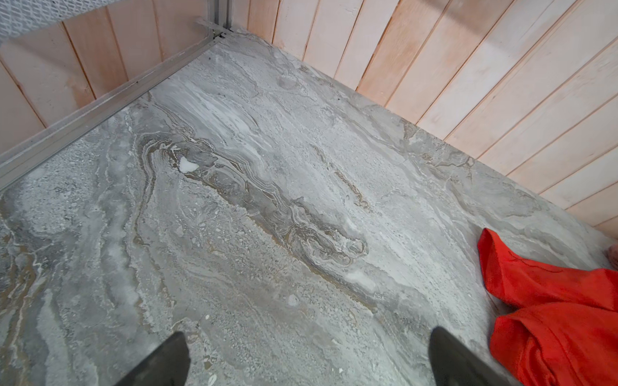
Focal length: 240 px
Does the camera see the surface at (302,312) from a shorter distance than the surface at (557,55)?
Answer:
yes
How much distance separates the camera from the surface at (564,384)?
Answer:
218 millimetres
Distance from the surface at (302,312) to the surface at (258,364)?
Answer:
55 millimetres
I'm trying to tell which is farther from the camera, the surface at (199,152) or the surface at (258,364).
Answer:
the surface at (199,152)
